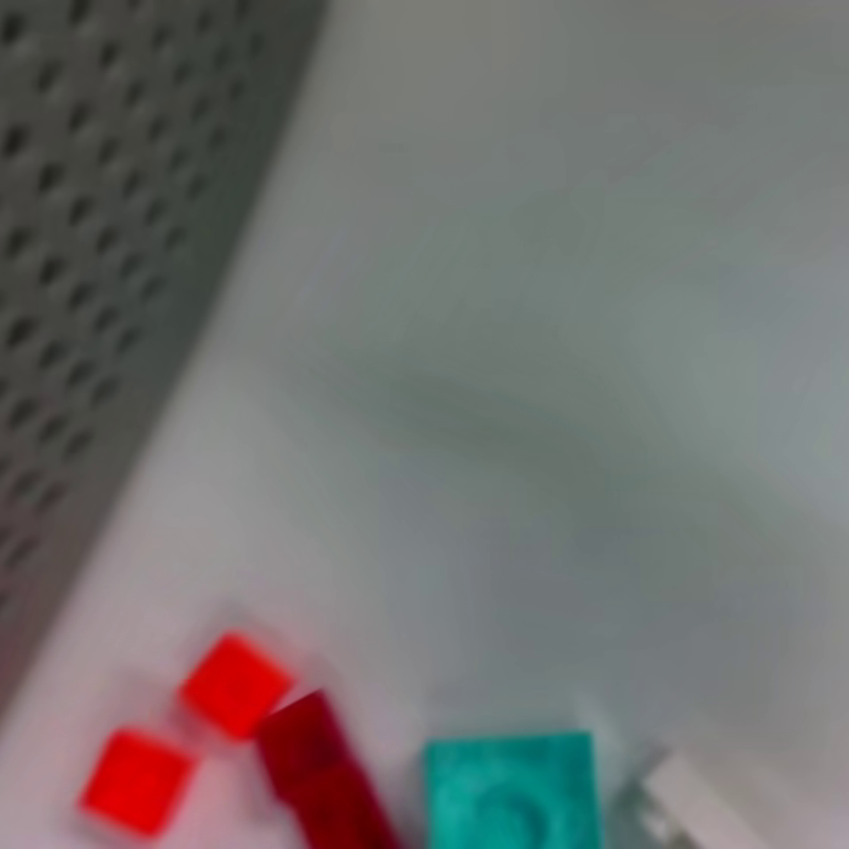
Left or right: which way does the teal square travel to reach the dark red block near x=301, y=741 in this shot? left
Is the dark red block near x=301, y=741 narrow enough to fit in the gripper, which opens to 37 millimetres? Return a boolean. True
